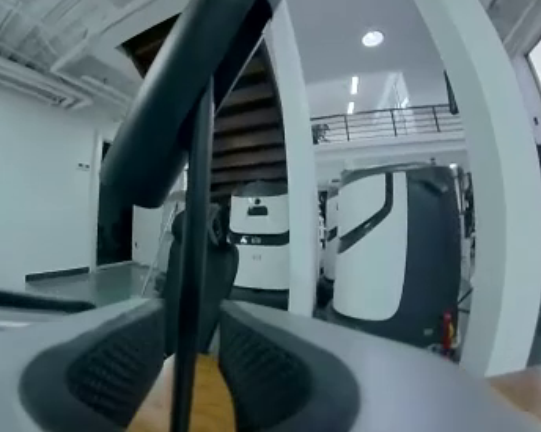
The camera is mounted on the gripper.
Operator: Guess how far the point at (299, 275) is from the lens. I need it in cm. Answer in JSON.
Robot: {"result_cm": 123.2}
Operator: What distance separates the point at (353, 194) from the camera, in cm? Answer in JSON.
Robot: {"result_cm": 141.5}
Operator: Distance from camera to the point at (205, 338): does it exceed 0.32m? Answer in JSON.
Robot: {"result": true}
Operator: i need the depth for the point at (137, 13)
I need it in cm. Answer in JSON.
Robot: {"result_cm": 120.3}
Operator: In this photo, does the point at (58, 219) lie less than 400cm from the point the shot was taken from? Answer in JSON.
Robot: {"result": true}
